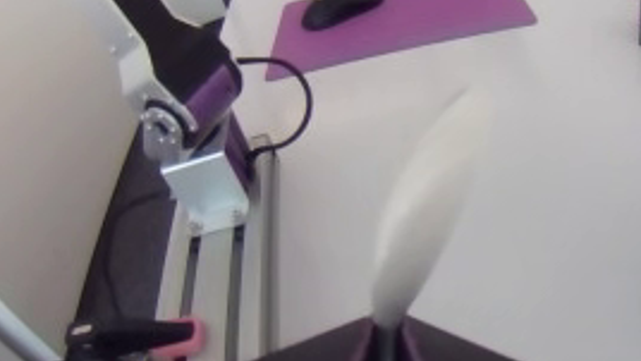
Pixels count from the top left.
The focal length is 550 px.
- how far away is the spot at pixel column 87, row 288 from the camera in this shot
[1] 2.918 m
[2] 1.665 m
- 2
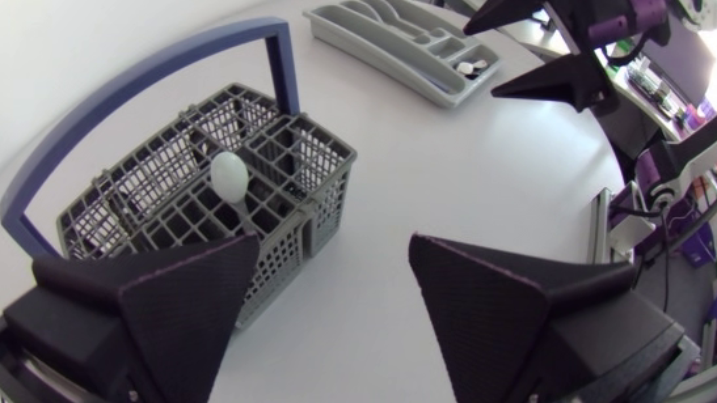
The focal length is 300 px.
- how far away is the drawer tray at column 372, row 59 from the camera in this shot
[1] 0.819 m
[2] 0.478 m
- 2
